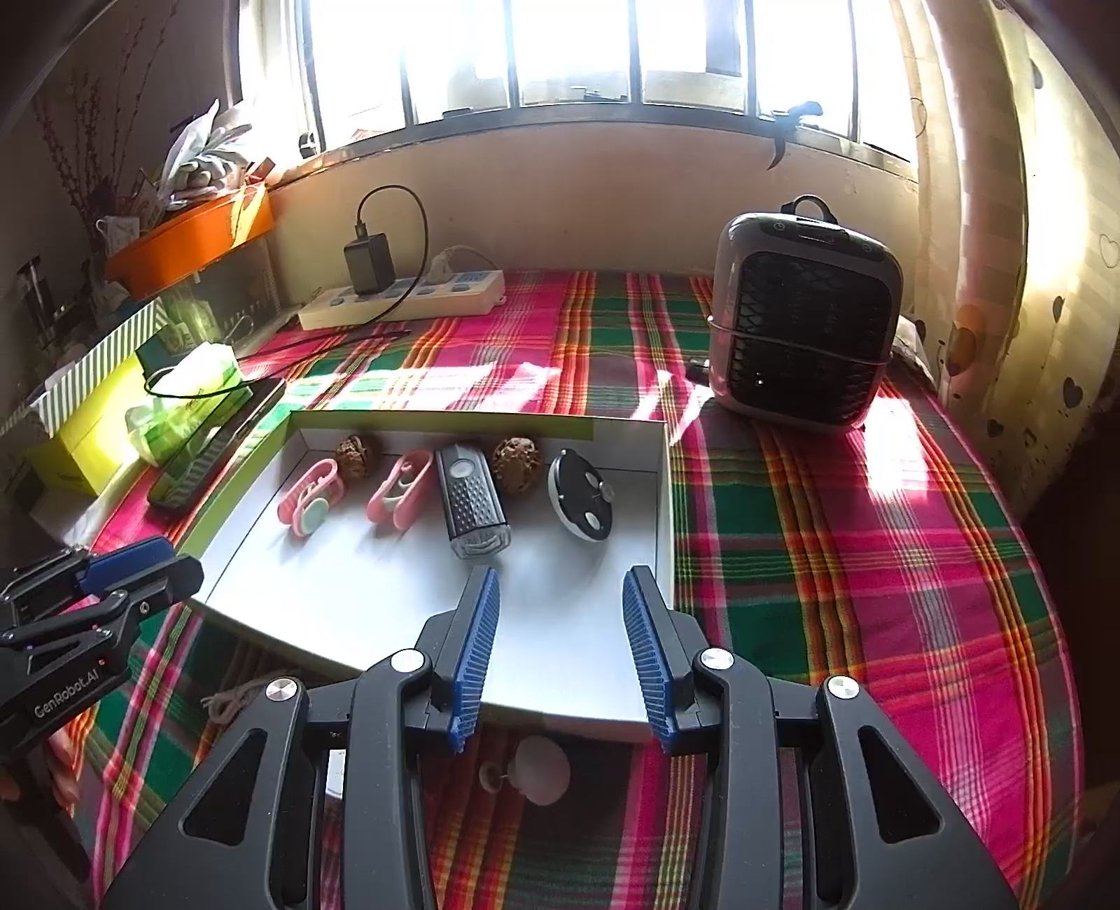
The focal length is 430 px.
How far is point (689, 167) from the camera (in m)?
0.388
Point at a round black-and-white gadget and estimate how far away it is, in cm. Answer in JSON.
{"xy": [579, 496], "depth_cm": 19.4}
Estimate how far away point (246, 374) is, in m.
0.380
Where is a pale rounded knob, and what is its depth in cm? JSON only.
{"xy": [540, 769], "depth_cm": 11.5}
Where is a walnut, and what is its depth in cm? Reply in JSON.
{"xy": [357, 455], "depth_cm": 23.0}
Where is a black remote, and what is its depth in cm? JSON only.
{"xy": [470, 500], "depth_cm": 19.6}
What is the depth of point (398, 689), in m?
0.068
